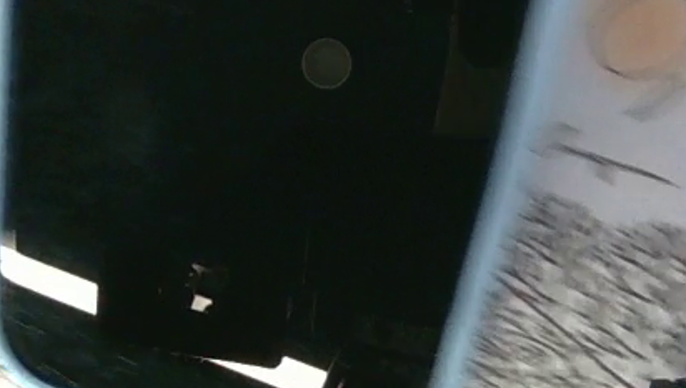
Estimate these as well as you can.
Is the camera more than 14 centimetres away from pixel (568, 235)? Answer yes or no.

No.

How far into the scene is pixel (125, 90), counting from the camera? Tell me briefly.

Approximately 10.8 centimetres.

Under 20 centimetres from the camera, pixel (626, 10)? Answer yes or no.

Yes.

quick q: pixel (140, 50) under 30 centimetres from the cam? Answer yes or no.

Yes.

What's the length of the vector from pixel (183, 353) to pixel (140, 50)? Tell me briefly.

About 5.0 centimetres.

